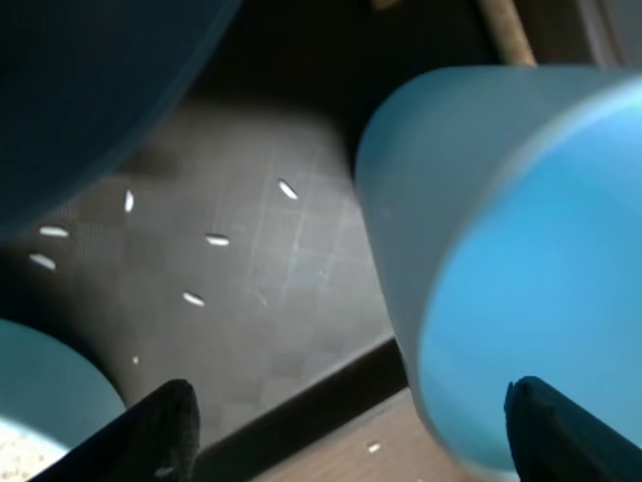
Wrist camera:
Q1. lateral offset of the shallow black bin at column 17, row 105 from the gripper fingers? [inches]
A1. 3.1 inches to the left

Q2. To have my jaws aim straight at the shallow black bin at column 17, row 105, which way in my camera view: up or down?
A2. Up

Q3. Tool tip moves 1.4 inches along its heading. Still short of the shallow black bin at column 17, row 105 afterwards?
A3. Yes

